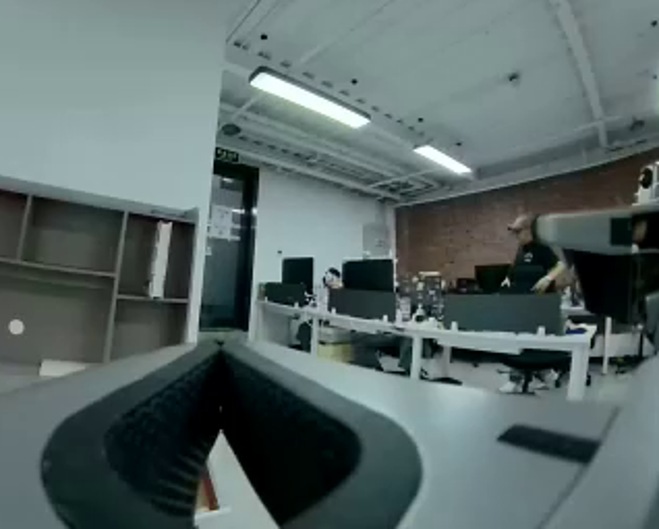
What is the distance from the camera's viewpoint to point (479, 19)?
1989 mm

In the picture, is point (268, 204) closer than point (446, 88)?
No

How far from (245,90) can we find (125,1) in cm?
190.0

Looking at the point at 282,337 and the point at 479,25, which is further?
the point at 282,337

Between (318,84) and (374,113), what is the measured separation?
86.3 centimetres

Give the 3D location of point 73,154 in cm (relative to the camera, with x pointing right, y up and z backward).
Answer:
(-86.8, 35.1, -78.1)

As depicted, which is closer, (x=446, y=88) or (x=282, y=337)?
(x=446, y=88)

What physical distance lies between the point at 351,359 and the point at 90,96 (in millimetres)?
3530

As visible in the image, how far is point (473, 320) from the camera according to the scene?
2.390 metres

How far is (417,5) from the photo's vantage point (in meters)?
1.833

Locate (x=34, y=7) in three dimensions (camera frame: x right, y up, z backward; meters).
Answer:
(-1.084, 0.975, -0.560)

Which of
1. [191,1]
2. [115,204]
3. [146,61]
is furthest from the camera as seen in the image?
[191,1]

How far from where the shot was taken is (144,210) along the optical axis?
977 mm

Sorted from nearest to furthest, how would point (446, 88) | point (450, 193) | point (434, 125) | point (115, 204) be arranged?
1. point (115, 204)
2. point (446, 88)
3. point (434, 125)
4. point (450, 193)

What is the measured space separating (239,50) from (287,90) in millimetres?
601

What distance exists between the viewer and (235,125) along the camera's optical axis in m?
2.829

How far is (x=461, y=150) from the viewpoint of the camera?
4.658 meters

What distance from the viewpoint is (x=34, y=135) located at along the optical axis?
669 millimetres

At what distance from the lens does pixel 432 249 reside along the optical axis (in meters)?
6.140

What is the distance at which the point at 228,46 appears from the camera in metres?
2.020

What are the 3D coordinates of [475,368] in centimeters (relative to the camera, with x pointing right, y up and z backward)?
(190.0, -135.2, -421.6)

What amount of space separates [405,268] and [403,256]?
0.799 ft

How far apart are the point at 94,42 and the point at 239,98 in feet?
7.147
